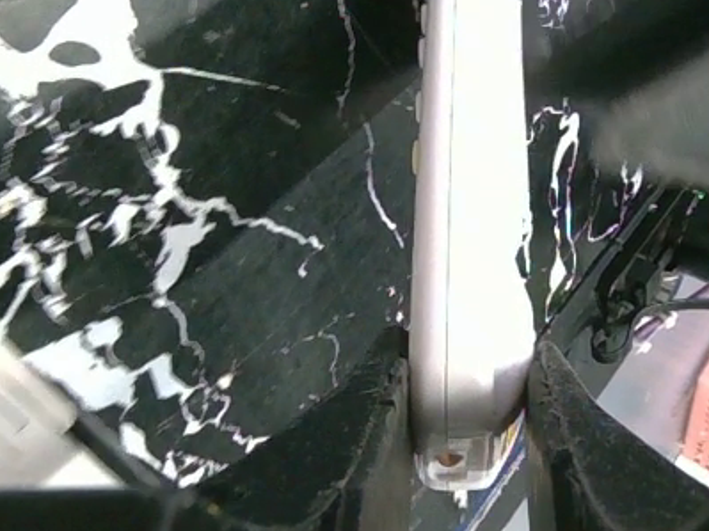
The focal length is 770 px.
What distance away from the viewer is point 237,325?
0.669 feet

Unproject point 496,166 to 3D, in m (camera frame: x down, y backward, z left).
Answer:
(-0.018, -0.135, -0.025)

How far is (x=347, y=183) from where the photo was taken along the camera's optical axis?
214 millimetres

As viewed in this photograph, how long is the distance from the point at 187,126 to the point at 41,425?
0.218 ft

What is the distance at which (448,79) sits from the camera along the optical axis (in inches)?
5.69

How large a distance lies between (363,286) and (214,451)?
6.4cm

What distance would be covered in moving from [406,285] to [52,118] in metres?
0.137

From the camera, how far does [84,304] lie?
0.548 ft

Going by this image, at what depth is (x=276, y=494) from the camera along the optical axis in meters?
0.076

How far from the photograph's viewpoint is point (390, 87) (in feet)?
0.693

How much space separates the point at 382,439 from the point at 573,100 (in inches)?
4.28

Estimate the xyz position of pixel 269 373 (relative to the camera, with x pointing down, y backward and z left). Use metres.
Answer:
(0.030, -0.221, 0.023)

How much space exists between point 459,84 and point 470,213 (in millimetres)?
28

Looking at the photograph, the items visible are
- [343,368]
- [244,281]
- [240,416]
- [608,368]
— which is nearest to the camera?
[244,281]

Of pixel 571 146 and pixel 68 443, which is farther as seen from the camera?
pixel 571 146

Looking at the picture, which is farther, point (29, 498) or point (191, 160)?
point (191, 160)

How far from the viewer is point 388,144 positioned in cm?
22.0

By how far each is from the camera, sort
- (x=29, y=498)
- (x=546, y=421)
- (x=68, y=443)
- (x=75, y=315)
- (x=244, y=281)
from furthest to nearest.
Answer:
1. (x=244, y=281)
2. (x=75, y=315)
3. (x=68, y=443)
4. (x=546, y=421)
5. (x=29, y=498)

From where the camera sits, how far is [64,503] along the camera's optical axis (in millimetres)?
36

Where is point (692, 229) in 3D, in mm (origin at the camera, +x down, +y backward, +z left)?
(-22, -442, -205)

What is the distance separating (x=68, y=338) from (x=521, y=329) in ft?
0.312

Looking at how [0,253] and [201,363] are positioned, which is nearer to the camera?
[0,253]

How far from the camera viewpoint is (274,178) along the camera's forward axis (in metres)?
0.192
